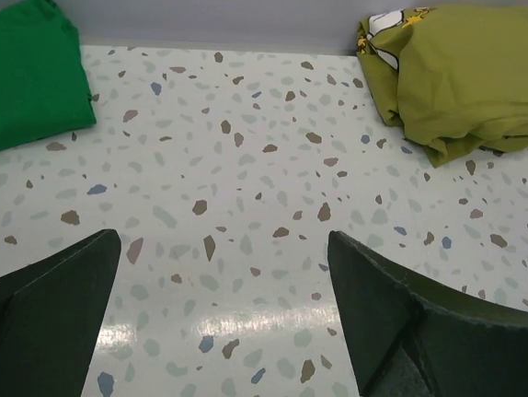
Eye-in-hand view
(1) Depth to the cloth at x=17, y=87, please.
a. 384 millimetres
b. 546 millimetres
c. 776 millimetres
d. 270 millimetres
Solution: a
(2) How far must the arm move sideways so the gripper is aligned with the cloth at x=17, y=87?
a. right by 234 millimetres
b. left by 234 millimetres
Solution: b
